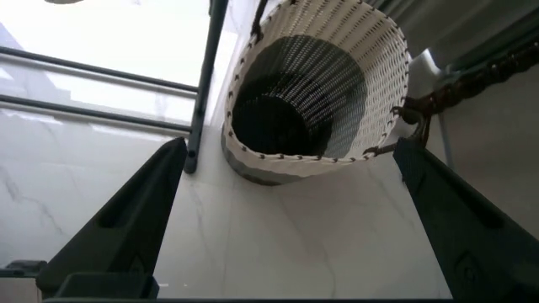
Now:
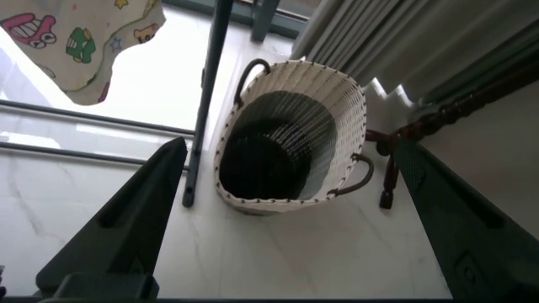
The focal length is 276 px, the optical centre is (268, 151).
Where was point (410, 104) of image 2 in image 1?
[437, 71]
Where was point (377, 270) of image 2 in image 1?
[398, 250]
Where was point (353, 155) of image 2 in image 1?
[394, 109]
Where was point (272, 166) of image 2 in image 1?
[286, 131]
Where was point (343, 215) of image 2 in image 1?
[362, 189]
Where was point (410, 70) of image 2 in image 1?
[443, 28]
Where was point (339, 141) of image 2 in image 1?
[370, 98]
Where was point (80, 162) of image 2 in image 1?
[64, 118]
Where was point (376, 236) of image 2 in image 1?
[397, 213]
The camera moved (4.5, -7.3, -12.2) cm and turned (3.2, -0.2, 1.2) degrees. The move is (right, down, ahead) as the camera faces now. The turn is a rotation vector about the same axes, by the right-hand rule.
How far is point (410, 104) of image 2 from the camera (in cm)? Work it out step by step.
Match in image 1: (437, 71)
Lens distortion: small
With the camera's turn undone = (437, 71) rotated by (-3.2, 0.2, -1.2) degrees = (434, 84)
Parallax in x = 434 - 410 = 24 px
Pixels from centre = 434 - 268 = 166 px
Depth = (focal length · move right - pixels from centre · move ahead) / parallax = (276 · 4.5 - 166 · (-12.2)) / 24 = (1242 - (-2025.2)) / 24 = 3267.2 / 24 = 136.1 cm
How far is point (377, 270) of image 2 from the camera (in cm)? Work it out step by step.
Match in image 1: (398, 250)
Lens distortion: small
With the camera's turn undone = (398, 250) rotated by (-3.2, 0.2, -1.2) degrees = (404, 265)
Parallax in x = 404 - 377 = 27 px
Pixels from centre = 404 - 268 = 136 px
Depth = (focal length · move right - pixels from centre · move ahead) / parallax = (276 · 4.5 - 136 · (-12.2)) / 27 = (1242 - (-1659.2)) / 27 = 2901.2 / 27 = 107.5 cm
